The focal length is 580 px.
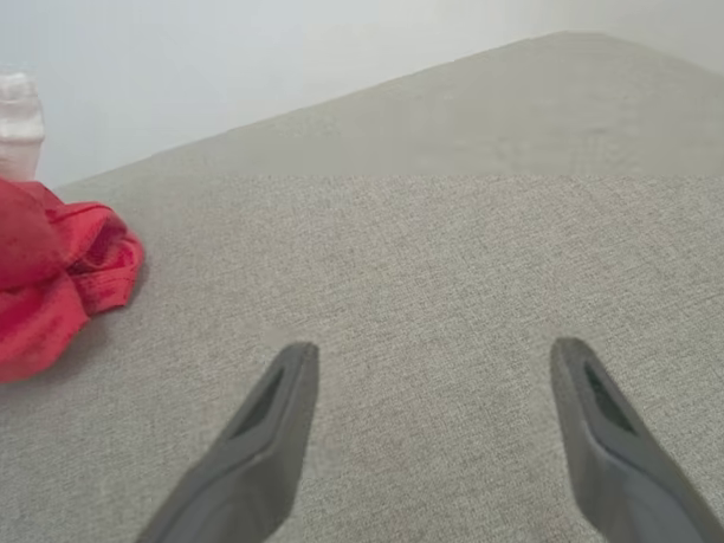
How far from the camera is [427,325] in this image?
0.773ft

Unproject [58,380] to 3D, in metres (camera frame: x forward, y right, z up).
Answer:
(0.266, -0.130, -0.048)

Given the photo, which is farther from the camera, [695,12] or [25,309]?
[695,12]

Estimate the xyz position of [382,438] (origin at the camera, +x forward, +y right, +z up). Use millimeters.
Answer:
(201, 7, -59)

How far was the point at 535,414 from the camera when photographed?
0.628ft

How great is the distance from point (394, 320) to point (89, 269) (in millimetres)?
154

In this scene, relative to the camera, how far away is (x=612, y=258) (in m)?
0.237

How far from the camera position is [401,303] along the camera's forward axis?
9.80 inches

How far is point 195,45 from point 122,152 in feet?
0.449

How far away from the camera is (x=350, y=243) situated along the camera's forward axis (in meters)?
0.292

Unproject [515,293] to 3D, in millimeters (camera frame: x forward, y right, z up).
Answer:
(237, 64, -9)

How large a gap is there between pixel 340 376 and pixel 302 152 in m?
0.209

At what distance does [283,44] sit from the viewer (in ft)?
2.116

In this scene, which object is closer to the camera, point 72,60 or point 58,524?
point 58,524

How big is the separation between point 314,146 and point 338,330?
187 millimetres

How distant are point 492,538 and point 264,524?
0.346 feet

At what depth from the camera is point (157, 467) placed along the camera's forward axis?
0.216m

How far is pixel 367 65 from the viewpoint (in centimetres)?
66.9

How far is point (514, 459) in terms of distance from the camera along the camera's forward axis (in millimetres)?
181

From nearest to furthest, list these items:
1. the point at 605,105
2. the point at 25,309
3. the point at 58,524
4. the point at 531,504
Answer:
1. the point at 531,504
2. the point at 58,524
3. the point at 25,309
4. the point at 605,105

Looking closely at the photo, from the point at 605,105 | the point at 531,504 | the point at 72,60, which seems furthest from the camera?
the point at 72,60

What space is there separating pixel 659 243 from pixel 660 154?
8.0 cm
